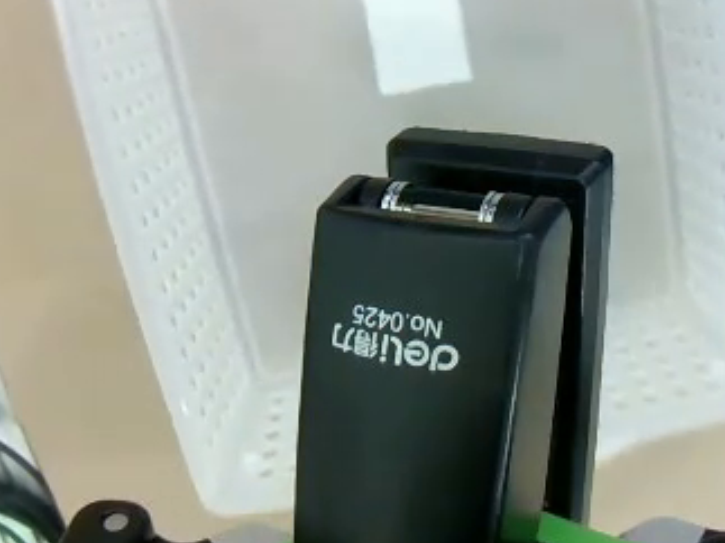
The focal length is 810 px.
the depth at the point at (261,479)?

11.4 inches.

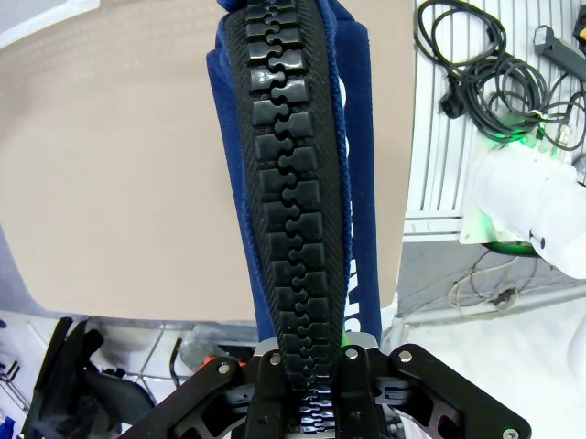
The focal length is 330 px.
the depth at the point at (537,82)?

15.7 inches.

